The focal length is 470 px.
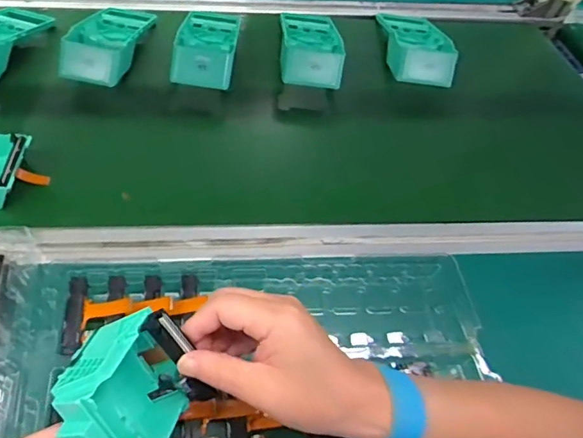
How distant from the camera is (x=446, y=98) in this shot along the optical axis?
2.387 feet

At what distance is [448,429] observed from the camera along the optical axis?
13.47 inches

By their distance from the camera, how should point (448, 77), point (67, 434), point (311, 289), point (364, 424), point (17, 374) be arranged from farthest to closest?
point (448, 77) → point (311, 289) → point (17, 374) → point (364, 424) → point (67, 434)

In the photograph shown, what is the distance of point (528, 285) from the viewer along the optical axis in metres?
0.589

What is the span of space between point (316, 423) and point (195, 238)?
0.235m

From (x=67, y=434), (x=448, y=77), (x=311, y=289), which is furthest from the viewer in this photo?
(x=448, y=77)

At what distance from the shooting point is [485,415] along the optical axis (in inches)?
13.52

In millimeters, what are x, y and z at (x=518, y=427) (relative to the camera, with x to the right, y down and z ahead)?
(137, 128, 341)

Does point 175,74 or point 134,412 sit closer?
point 134,412

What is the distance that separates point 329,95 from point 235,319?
45.2 centimetres

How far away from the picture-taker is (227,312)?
299 mm

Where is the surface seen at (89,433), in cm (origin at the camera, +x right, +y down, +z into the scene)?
(-11.6, 11.9, 26.3)

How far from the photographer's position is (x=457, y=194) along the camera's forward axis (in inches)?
37.43

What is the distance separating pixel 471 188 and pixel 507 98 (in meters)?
0.200

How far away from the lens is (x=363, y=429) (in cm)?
30.4

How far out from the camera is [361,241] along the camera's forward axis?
523 millimetres

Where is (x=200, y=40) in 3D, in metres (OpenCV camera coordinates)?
(-0.135, -0.260, 0.647)

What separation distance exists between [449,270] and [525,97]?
40.3 cm

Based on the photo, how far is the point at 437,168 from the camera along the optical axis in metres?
0.924

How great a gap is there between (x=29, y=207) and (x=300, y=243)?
294mm

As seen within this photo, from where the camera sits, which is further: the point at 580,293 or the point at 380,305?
the point at 580,293

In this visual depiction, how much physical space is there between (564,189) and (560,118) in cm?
12.5

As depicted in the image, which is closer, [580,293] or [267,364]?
[267,364]
